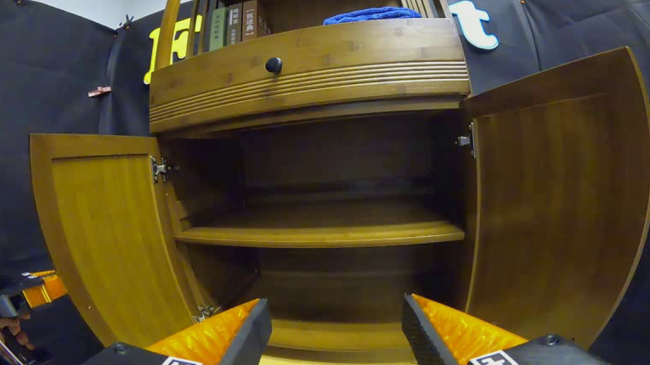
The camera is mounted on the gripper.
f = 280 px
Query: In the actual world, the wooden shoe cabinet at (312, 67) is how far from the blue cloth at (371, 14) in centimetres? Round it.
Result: 22 centimeters
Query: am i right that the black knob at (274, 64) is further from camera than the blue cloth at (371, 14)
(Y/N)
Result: N
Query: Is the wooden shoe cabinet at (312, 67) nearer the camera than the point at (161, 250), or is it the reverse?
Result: the wooden shoe cabinet at (312, 67)
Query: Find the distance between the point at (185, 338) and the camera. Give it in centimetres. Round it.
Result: 9 centimeters
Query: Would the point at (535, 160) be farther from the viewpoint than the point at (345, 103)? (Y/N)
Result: N
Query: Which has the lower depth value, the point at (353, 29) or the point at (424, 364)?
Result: the point at (424, 364)
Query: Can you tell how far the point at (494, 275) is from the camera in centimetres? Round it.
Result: 30 centimeters
